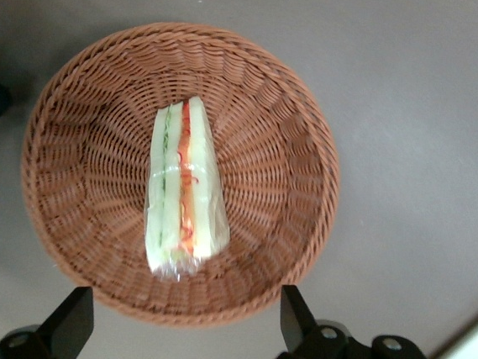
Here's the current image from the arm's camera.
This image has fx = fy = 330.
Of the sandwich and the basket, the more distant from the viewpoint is the basket.
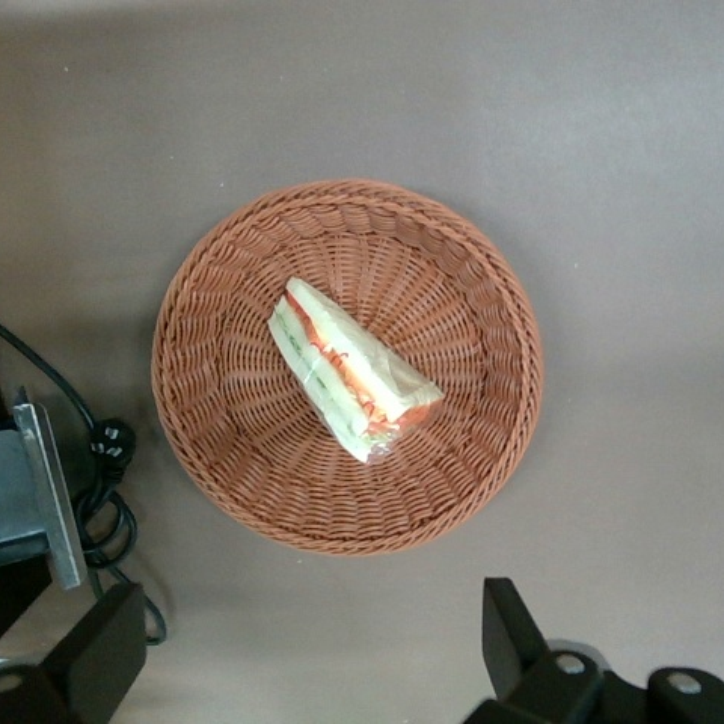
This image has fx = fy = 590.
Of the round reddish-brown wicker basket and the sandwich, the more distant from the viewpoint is the round reddish-brown wicker basket.
